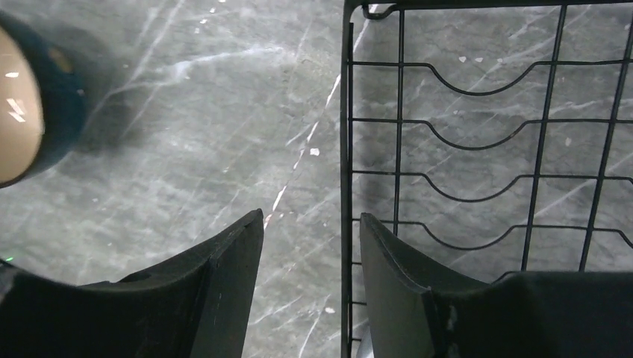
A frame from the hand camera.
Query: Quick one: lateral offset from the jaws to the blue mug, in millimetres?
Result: Left: 168mm
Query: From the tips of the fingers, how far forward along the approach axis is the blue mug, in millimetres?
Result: 82mm
